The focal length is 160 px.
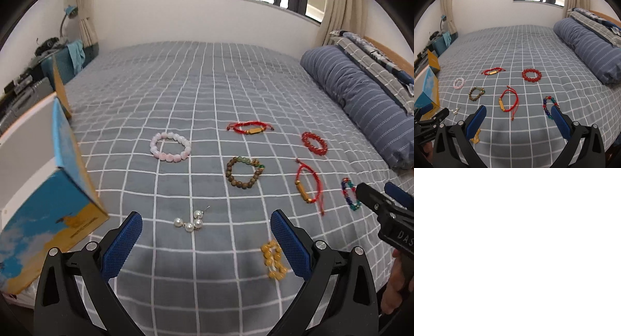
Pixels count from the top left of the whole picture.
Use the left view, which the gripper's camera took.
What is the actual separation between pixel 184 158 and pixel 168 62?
0.662 metres

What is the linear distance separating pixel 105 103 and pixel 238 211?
47.7 centimetres

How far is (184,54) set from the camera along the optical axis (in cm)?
69.4

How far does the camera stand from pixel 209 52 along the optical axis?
725 mm

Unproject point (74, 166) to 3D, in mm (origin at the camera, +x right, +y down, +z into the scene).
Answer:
(-162, -5, 148)

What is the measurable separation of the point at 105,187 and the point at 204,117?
0.243 m

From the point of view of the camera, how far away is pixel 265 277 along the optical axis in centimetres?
15.0

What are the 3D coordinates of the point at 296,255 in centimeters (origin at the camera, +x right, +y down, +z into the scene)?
(4.8, 4.6, 6.6)

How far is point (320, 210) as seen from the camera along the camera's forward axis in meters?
0.205

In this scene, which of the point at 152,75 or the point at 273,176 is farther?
the point at 152,75

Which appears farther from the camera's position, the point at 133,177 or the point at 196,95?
the point at 196,95

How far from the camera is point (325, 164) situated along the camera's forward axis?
0.880 ft

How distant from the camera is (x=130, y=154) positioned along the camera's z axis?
25.0cm

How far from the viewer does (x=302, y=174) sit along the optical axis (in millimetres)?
247

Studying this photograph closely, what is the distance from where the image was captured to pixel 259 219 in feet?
0.650

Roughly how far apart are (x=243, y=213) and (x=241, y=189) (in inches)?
1.45

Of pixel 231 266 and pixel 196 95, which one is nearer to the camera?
pixel 231 266
